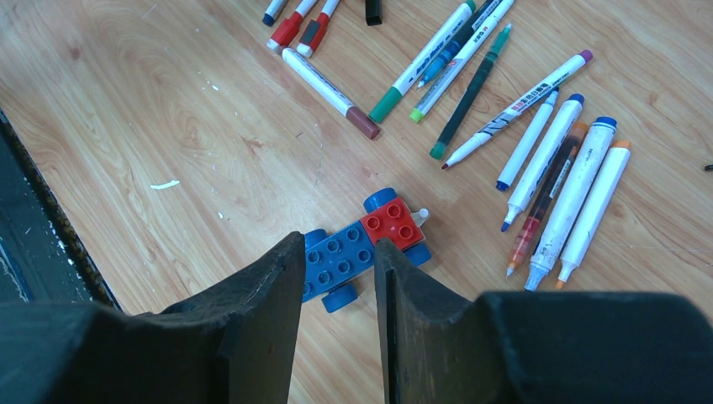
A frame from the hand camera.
**Question:** If you measured from the camera, would the point at [293, 291] or the point at [651, 194] be closer?
**Answer:** The point at [293, 291]

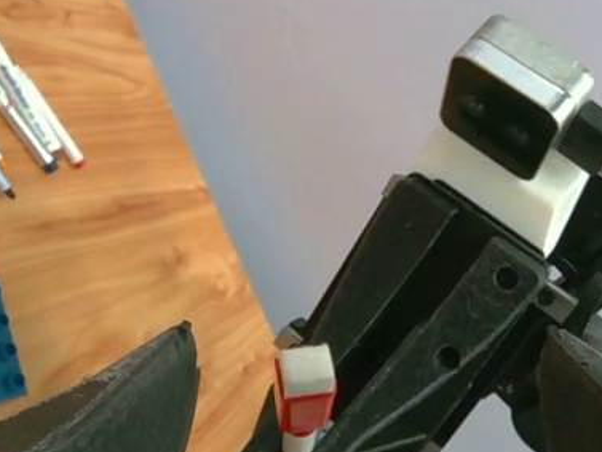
**Question:** If you measured from the camera, would the point at [491, 352] or the point at [224, 115] be closer?
**Answer:** The point at [491, 352]

